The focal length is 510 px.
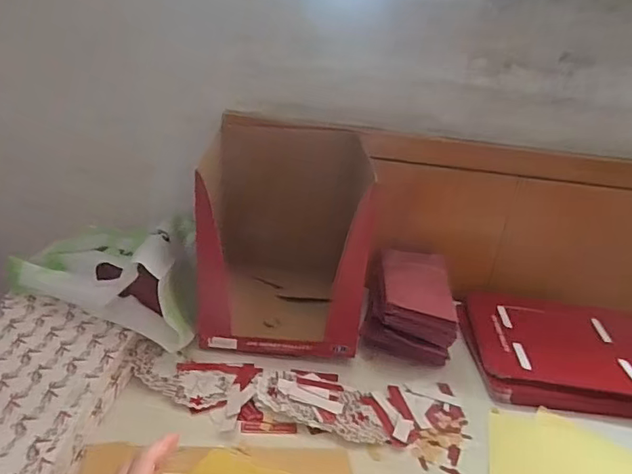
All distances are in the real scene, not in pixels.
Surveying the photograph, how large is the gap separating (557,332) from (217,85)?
65.3 centimetres

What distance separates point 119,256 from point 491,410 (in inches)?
19.90

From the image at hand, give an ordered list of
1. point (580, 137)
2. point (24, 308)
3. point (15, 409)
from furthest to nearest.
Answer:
1. point (580, 137)
2. point (24, 308)
3. point (15, 409)

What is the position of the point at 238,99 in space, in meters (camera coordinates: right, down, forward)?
(-0.123, -0.215, 0.786)

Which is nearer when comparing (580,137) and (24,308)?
(24,308)

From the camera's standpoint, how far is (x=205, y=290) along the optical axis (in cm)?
61.8

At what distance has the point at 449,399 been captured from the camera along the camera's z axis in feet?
2.066

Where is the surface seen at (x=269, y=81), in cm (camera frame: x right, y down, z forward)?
(-7.3, -24.5, 79.6)

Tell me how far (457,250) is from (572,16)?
1.302 ft

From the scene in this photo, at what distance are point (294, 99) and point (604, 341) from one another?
586mm

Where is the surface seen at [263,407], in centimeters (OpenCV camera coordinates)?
(-5.8, 18.9, 55.9)

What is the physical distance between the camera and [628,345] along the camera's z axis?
2.439 ft

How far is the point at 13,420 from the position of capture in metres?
0.452

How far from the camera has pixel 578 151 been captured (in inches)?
34.60

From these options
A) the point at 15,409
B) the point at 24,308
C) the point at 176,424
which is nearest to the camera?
the point at 15,409

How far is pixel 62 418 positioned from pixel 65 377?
0.180ft

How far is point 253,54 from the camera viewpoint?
77.9 cm

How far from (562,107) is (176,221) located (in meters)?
0.637

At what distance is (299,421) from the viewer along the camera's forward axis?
54.6 cm

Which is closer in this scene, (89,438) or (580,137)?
(89,438)

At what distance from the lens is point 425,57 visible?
2.718 ft

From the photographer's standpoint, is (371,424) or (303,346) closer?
(371,424)

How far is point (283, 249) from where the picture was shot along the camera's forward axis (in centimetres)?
85.8
